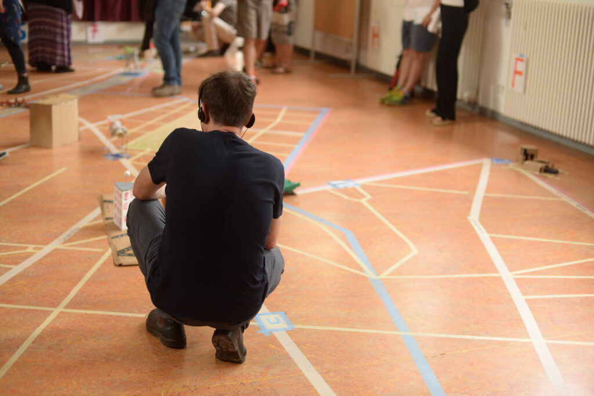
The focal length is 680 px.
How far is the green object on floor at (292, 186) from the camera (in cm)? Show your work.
Edge pixels: (283, 185), (300, 185)
Actual size ≈ 9.6 cm
Size in the image = 300 − 283 = 17 px
Distance = focal length × actual size / size in the image = 680 × 9.6 / 17 = 384.0 cm
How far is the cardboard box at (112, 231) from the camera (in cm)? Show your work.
Edge pixels: (101, 194), (126, 266)
Actual size ≈ 35.2 cm
Size in the image = √((126 − 101)² + (266 − 194)²) = 76 px
Distance = focal length × actual size / size in the image = 680 × 35.2 / 76 = 314.9 cm
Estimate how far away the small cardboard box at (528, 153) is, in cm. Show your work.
Edge pixels: (520, 153), (537, 153)
Actual size ≈ 12.2 cm
Size in the image = 537 − 520 = 17 px
Distance = focal length × actual size / size in the image = 680 × 12.2 / 17 = 488.0 cm
